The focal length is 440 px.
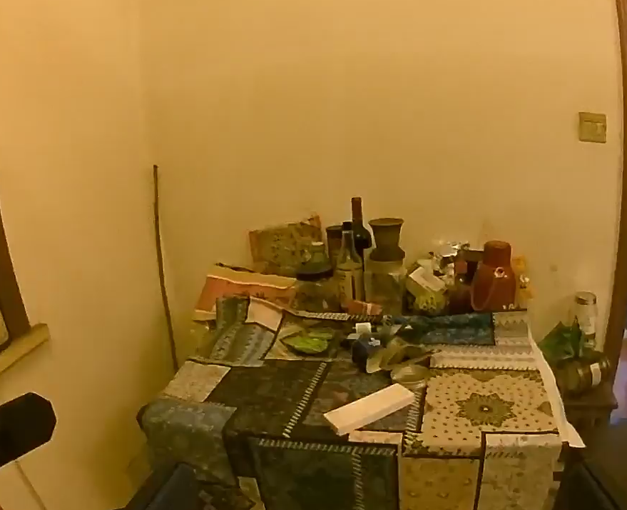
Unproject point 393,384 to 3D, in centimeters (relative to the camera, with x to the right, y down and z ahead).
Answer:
(13.7, 22.3, 72.8)

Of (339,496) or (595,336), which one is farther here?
(595,336)

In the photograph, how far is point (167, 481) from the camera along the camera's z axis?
89 millimetres

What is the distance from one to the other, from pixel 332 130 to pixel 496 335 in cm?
73.4

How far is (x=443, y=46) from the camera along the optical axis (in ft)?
3.588

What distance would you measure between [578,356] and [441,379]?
55.8 centimetres

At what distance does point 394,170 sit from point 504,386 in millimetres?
722

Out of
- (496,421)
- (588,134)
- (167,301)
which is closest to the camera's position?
(496,421)

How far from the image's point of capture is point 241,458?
68.5cm

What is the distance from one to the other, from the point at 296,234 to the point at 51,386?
32.88 inches

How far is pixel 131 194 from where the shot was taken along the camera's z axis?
1.362 metres

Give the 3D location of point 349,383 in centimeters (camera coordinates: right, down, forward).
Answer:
(6.3, 23.3, 77.7)

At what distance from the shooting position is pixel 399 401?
68.5 cm

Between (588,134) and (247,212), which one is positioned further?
(247,212)

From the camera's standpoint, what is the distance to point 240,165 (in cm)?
135.6

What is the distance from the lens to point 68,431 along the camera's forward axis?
101.2cm

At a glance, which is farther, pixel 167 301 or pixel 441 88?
pixel 167 301

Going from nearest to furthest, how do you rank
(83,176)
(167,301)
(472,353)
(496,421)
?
(496,421)
(472,353)
(83,176)
(167,301)

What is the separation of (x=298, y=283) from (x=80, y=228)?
67.6cm

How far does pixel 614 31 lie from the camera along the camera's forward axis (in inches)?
36.20

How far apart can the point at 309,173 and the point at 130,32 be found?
0.822 metres

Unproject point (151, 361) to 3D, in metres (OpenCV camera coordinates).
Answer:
(-0.570, 0.344, 1.425)

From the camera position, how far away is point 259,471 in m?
0.682
